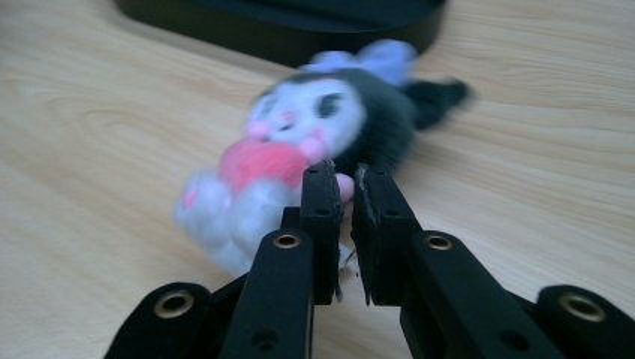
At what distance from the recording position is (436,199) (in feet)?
0.500

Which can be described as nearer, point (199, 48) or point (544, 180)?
point (544, 180)

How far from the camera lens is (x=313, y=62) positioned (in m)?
0.204

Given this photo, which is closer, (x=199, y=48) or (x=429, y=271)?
(x=429, y=271)

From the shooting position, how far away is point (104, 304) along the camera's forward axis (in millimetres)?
128

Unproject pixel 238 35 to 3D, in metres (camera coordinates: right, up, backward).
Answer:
(-0.052, 0.096, -0.216)

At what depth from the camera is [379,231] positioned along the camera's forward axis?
0.244ft

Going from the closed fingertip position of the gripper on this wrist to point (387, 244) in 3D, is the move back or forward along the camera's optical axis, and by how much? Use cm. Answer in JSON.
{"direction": "back", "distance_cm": 3.7}

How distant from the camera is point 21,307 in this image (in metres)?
0.129

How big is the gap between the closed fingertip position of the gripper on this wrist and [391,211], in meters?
0.037

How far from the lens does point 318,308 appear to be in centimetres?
12.5

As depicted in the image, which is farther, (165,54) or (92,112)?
(165,54)

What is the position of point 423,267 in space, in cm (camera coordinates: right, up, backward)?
(2.1, -1.8, -6.5)

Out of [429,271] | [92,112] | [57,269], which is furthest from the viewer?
[92,112]

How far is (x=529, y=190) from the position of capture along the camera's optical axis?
0.503ft

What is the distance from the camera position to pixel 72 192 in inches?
6.38

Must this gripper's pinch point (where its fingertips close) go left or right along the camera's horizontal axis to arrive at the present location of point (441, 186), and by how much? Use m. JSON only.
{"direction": "right", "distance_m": 0.051}

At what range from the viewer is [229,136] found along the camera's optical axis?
18.1cm

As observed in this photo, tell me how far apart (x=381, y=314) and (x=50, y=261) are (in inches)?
5.59

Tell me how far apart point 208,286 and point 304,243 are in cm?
7.6

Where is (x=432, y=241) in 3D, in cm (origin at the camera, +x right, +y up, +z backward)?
(2.6, -1.4, -7.3)

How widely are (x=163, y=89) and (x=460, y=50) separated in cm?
19.9

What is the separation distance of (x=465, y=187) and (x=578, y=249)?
2.00 inches

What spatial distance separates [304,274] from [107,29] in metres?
0.287

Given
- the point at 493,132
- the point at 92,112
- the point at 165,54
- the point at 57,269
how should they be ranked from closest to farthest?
the point at 57,269
the point at 493,132
the point at 92,112
the point at 165,54

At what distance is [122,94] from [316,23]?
0.475 ft

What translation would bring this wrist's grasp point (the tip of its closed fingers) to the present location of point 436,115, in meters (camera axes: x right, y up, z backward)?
(0.042, 0.034, -0.027)
